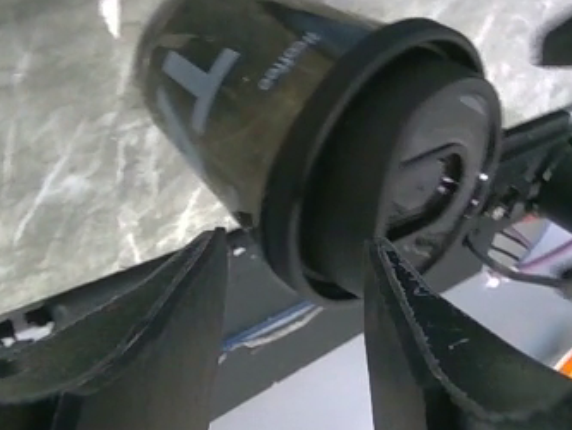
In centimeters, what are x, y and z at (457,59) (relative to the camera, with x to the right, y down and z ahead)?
(5.0, -4.5, 19.0)

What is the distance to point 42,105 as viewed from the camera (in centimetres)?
22.5

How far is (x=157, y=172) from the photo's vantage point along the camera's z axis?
273 millimetres

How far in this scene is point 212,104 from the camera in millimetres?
197

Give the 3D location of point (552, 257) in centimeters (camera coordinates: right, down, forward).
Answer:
(24.8, 3.9, 61.8)

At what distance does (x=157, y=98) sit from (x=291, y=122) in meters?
0.074

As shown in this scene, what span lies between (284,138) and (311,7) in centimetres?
5.7

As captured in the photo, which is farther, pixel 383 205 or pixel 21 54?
pixel 21 54

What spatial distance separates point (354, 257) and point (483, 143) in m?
0.059

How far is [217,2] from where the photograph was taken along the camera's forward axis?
8.65 inches

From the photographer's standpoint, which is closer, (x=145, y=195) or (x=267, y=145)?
(x=267, y=145)

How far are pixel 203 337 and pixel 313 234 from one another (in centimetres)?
5.8

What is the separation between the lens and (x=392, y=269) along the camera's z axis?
4.66 inches

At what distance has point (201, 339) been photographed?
121 millimetres

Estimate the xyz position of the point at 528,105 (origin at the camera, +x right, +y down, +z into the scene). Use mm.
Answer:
(168, -76, 455)

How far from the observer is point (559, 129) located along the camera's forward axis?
0.498 metres

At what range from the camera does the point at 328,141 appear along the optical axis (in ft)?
0.546

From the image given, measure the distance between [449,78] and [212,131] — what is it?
6.9 centimetres

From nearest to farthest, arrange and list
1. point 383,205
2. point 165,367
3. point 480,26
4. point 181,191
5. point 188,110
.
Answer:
point 165,367 → point 383,205 → point 188,110 → point 181,191 → point 480,26

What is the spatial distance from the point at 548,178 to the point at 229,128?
372mm

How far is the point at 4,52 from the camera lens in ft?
0.680

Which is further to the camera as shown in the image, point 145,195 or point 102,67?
point 145,195

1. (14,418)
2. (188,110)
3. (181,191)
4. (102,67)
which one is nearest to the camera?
(14,418)
